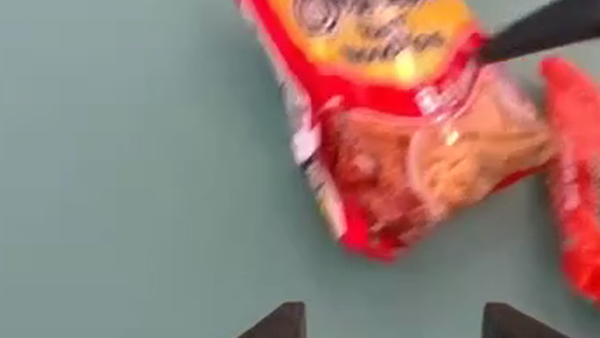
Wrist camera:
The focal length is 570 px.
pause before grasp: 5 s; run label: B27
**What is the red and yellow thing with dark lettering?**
It is a printed food packet.

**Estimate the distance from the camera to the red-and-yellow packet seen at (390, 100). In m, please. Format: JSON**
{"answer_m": 0.190}

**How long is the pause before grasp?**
5 s

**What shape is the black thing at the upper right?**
Long and narrow

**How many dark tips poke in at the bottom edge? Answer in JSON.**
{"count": 2}

